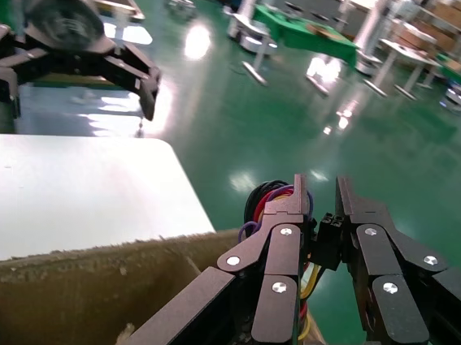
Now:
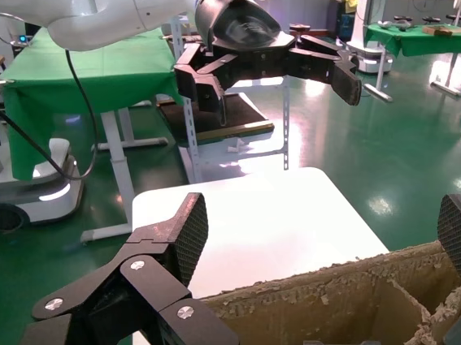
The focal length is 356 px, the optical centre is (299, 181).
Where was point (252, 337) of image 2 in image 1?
[43, 301]
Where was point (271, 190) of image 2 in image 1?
[110, 156]
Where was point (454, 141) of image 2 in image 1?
[315, 135]
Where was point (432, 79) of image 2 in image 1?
[307, 74]
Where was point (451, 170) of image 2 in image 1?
[308, 160]
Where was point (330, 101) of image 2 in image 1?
[207, 71]
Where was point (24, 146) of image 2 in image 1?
out of view
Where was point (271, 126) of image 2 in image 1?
hidden
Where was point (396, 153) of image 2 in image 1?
[259, 137]
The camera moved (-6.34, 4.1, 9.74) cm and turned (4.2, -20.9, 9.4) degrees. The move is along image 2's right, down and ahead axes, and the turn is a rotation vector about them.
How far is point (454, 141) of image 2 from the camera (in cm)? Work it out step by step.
Same point in image 1: (315, 135)
Lens distortion: small
With the camera's turn undone = (315, 135) rotated by (-4.2, 20.9, -9.4) degrees = (446, 145)
Shift in x = 446 - 454 = -8 px, too small to triangulate
Depth by eye: about 309.2 cm
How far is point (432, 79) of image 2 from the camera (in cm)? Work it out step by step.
Same point in image 1: (307, 74)
Lens distortion: small
With the camera's turn undone = (307, 74) rotated by (-4.2, 20.9, -9.4) degrees = (425, 85)
Shift in x = 425 - 432 = -7 px, too small to triangulate
Depth by eye: about 454.1 cm
